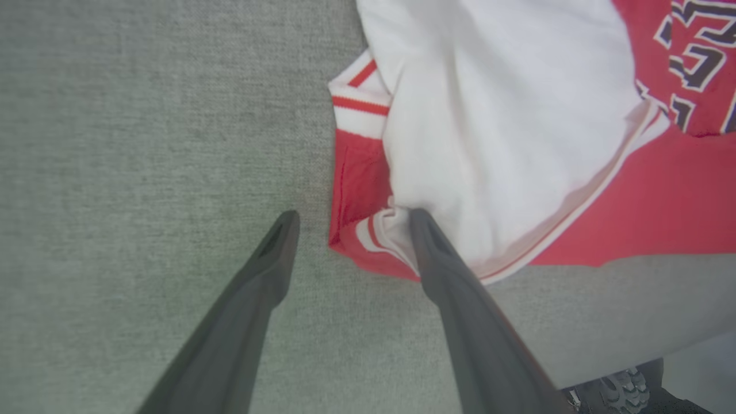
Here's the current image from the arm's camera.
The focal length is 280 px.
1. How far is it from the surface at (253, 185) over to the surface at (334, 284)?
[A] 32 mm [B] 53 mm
[B] 53 mm
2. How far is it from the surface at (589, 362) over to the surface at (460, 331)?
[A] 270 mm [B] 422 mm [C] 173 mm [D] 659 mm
[C] 173 mm
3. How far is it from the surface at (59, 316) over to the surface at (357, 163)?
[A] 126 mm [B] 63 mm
[A] 126 mm
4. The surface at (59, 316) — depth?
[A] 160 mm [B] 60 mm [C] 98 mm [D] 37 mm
[C] 98 mm
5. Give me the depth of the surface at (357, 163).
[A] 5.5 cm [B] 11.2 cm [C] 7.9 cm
[B] 11.2 cm
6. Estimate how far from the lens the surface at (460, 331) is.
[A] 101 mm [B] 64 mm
[B] 64 mm
